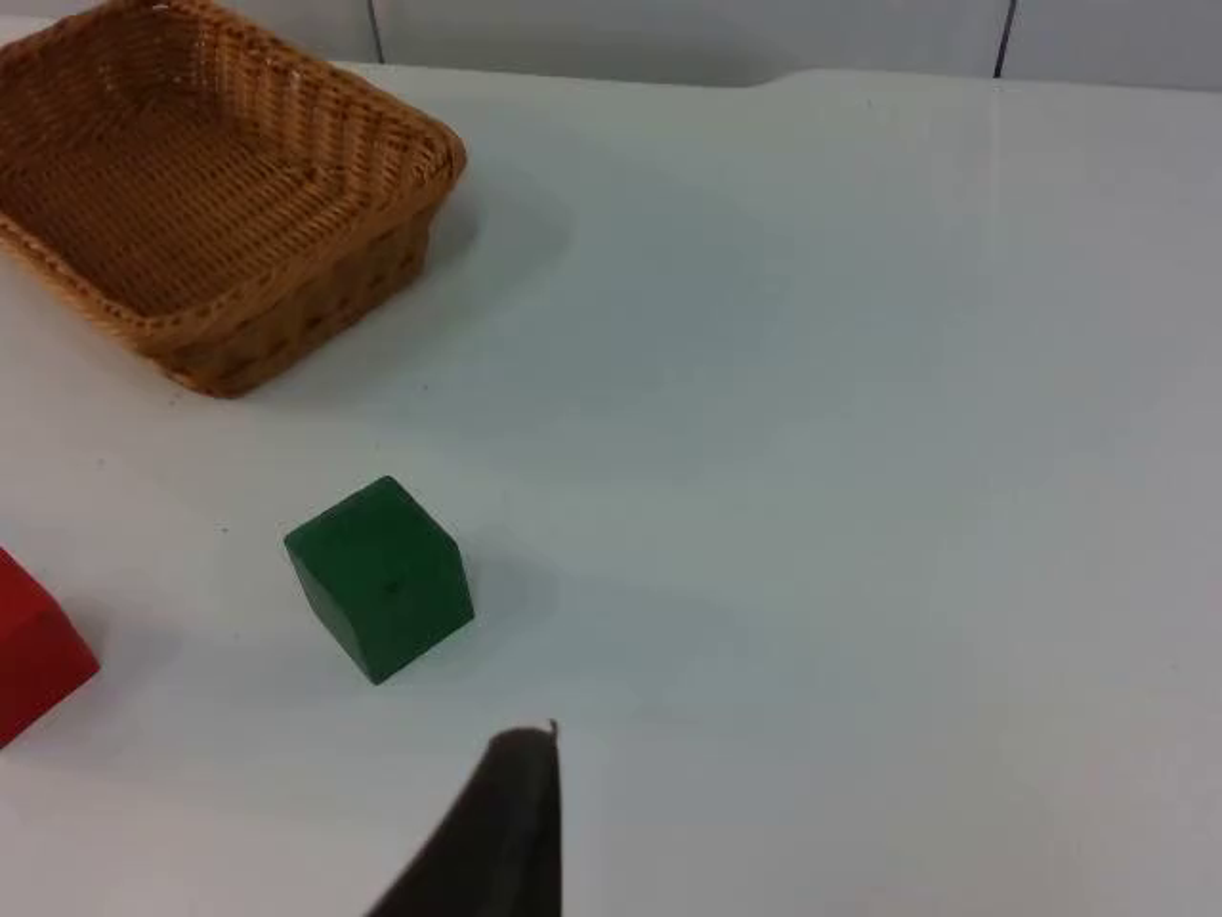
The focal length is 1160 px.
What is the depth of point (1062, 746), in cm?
42.4
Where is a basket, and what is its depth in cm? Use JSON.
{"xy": [287, 306], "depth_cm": 53.5}
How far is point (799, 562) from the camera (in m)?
0.483
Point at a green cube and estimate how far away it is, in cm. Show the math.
Position in the image: (380, 579)
Edges: (335, 505), (433, 647)
Size in pixels = √((433 − 335)² + (647 − 505)²) = 173 px
True size ≈ 6.7 cm
Distance = focal length × true size / size in pixels = 1160 × 6.7 / 173 = 44.9 cm
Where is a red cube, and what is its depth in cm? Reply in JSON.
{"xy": [29, 650], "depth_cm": 43.0}
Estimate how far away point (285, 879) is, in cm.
40.5
